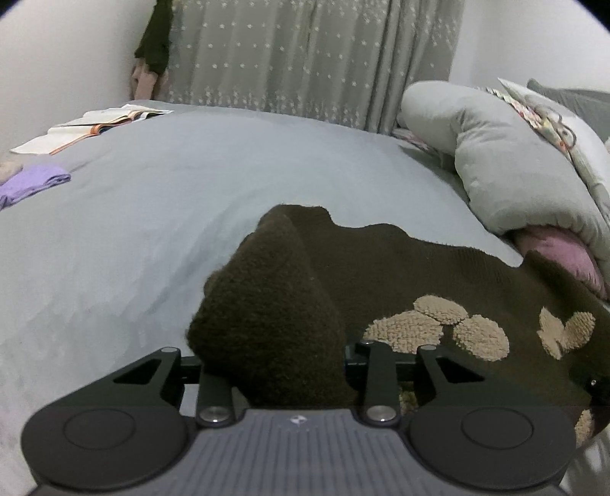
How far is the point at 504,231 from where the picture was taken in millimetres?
431

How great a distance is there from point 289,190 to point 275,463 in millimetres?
386

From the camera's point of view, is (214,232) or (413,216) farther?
(413,216)

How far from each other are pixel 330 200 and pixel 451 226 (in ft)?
0.685

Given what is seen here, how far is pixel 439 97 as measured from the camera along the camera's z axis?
0.643 meters

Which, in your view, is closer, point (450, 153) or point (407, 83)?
point (450, 153)

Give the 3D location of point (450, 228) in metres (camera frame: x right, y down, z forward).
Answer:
(0.241, -0.060, 0.411)

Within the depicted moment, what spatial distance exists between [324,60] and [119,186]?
2.036 meters

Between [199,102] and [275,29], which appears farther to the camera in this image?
[199,102]

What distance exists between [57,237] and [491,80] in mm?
2482

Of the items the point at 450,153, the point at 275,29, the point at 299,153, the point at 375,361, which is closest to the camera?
the point at 375,361

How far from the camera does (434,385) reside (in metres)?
0.069

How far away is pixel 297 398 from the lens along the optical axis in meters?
0.084

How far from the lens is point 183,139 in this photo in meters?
0.580

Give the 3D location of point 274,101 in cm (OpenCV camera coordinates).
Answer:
(-20.1, -126.3, 192.8)

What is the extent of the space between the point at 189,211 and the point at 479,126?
0.605 m

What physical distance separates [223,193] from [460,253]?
29.3 cm

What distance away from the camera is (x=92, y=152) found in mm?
472

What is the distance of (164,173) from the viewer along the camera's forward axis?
394 millimetres

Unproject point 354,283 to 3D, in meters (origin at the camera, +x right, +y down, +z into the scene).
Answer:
(0.038, 0.012, 0.196)

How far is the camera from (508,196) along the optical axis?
15.70 inches

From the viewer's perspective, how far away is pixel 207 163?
0.452 m

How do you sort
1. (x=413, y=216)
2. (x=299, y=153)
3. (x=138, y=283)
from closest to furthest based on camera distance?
(x=138, y=283), (x=413, y=216), (x=299, y=153)
